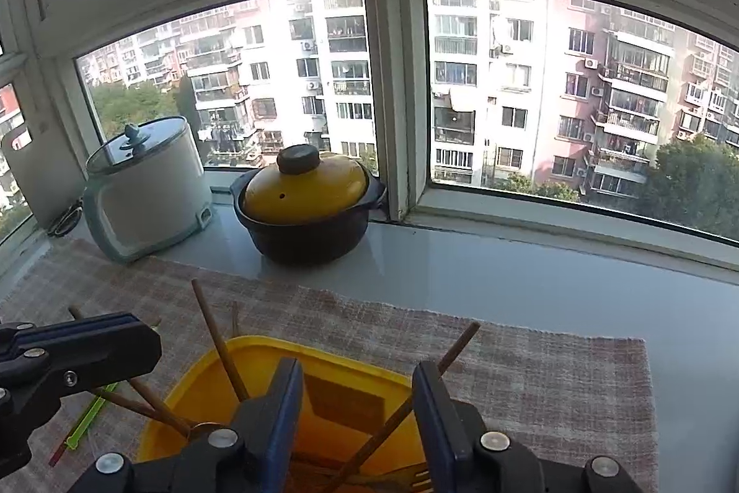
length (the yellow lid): 14.3 cm
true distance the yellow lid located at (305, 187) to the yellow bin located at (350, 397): 26.1 cm
